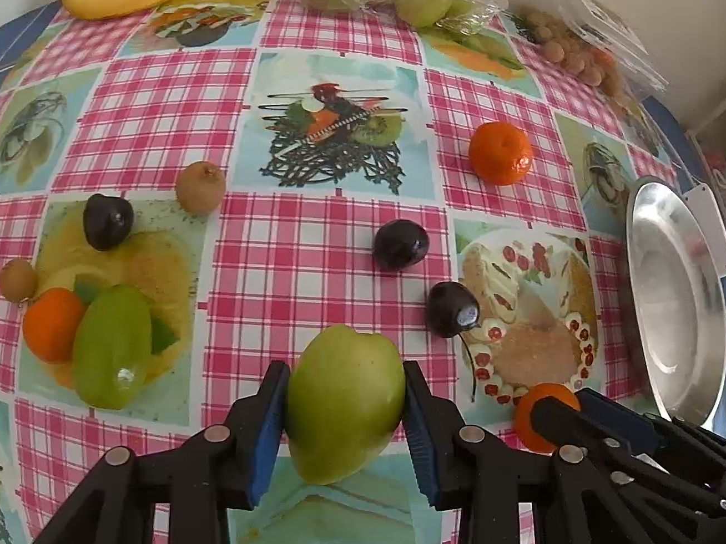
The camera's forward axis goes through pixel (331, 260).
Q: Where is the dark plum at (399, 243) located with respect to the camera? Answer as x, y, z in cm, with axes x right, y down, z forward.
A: (2.8, -1.6, 15.3)
